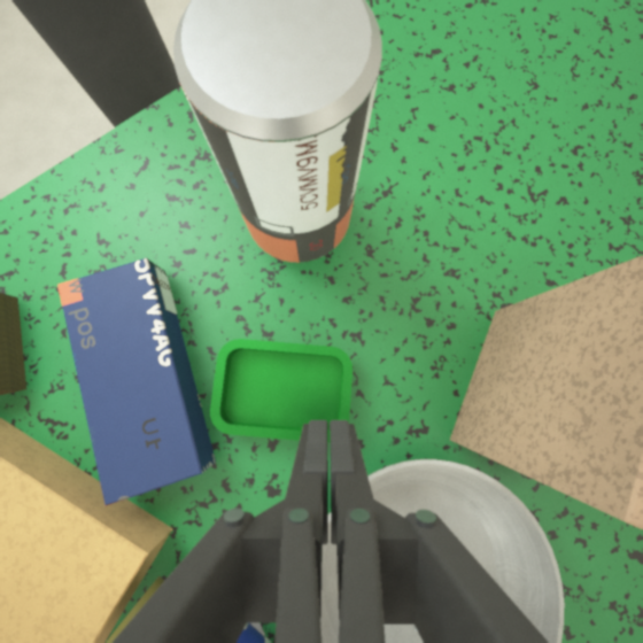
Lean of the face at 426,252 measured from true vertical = 90 deg
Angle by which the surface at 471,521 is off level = 0 deg
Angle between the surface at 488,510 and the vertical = 42 deg
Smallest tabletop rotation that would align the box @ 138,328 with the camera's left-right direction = 72 deg
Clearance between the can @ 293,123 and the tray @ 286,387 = 51 mm
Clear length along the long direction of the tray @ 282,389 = 66 mm
